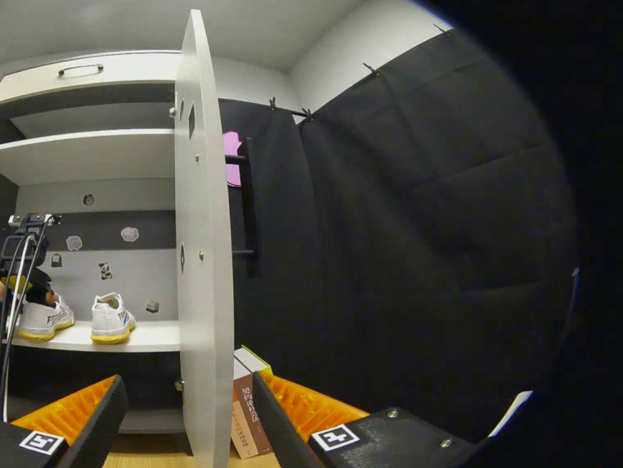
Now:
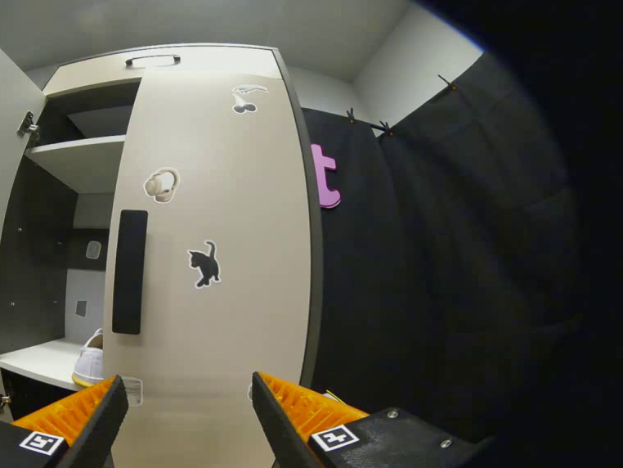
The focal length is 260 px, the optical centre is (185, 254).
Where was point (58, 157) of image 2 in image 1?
[3, 156]
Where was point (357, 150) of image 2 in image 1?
[275, 136]
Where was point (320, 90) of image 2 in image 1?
[251, 82]
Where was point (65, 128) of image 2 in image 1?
[8, 131]
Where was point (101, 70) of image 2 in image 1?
[40, 80]
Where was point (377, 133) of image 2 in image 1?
[297, 119]
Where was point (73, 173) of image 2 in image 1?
[16, 169]
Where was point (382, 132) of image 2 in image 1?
[303, 118]
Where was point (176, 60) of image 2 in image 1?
[99, 69]
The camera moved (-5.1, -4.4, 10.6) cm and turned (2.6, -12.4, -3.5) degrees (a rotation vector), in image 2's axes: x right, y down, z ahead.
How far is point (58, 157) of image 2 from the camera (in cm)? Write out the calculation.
Same point in image 1: (3, 156)
Lens distortion: too large to triangulate
Depth ≈ 45.6 cm
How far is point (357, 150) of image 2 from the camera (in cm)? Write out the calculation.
Same point in image 1: (275, 136)
Lens distortion: too large to triangulate
Depth ≈ 77.5 cm
